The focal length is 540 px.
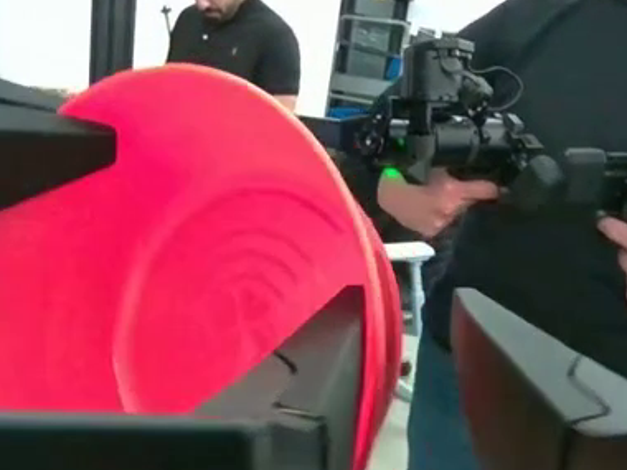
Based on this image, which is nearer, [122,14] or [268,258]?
[268,258]

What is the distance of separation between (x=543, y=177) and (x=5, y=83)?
53.3 cm

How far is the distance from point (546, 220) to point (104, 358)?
2.262 ft

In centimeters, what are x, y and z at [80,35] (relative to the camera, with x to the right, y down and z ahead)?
(-133.3, -114.7, 312.6)

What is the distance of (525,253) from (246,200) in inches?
27.22

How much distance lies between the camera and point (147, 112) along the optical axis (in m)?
0.142

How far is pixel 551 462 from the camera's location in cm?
6.2

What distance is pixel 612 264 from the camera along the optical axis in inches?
27.57

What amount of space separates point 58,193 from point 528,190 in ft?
1.726

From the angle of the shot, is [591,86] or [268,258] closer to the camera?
[268,258]

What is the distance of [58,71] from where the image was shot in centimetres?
314.0

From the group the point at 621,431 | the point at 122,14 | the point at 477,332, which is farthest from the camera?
the point at 122,14

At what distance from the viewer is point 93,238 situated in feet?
0.523

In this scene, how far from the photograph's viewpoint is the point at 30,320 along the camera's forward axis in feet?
0.508

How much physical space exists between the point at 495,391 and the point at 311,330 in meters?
0.029

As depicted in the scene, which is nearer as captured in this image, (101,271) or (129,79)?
(129,79)

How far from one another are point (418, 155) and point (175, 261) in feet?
1.477

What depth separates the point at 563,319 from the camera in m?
0.750

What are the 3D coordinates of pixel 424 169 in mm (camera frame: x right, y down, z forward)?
(123, -73, 577)

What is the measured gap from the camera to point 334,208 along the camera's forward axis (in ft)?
0.439

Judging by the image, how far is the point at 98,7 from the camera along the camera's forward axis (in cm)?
54.7

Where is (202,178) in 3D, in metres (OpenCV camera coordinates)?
(-0.031, -0.016, 0.152)

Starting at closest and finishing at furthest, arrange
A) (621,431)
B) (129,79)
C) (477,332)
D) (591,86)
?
(621,431)
(477,332)
(129,79)
(591,86)
